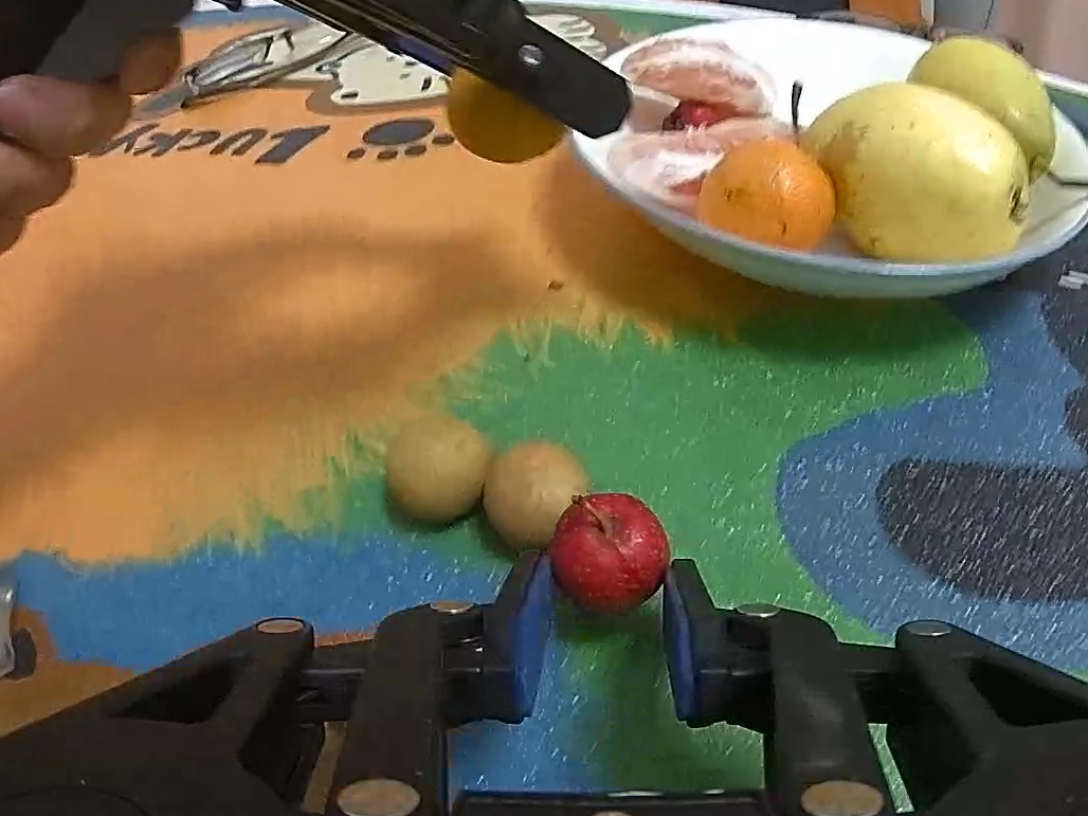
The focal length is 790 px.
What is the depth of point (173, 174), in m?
0.365
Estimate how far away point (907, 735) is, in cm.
7.8
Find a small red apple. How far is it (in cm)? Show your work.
Position in the image: (609, 554)
Endpoints: (609, 492), (609, 613)
Size in pixels = 613 - 492 = 121 px
Actual size ≈ 2.3 cm
Distance = focal length · actual size / size in pixels = 790 · 2.3 / 121 = 15.0 cm
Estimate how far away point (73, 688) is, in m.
0.164
